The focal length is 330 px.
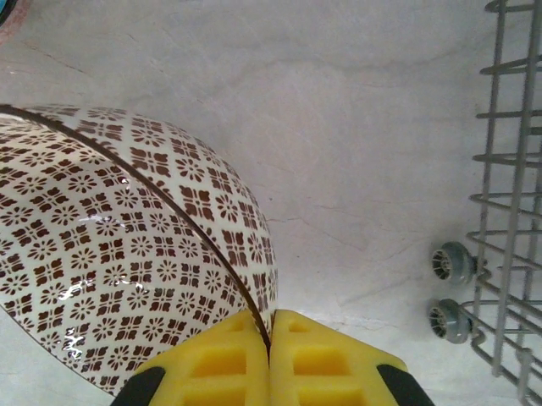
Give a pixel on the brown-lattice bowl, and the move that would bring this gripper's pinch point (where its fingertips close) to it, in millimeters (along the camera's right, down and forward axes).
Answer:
(127,254), offset (-64, -12, 59)

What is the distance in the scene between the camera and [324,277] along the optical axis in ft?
0.899

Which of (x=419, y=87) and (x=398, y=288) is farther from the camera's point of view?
(x=398, y=288)

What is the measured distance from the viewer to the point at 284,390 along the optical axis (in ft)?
0.184

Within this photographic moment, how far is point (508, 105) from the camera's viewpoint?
269 mm

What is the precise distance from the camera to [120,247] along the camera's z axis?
0.495 feet

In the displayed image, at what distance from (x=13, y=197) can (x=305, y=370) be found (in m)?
0.124

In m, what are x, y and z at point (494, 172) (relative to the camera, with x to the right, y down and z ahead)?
(0.194, -0.026, 0.279)

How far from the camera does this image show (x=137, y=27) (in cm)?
21.9

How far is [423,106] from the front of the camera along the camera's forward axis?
0.259 metres

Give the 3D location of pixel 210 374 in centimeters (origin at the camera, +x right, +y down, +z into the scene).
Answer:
(-1.2, 3.7, 7.1)

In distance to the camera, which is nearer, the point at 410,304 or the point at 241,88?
the point at 241,88

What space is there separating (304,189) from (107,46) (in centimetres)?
16.9

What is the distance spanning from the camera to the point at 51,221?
137 millimetres

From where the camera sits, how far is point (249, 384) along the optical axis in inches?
2.25

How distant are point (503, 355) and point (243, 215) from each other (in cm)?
35.4

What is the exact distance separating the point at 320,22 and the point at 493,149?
0.177 metres

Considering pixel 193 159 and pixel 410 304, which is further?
pixel 410 304
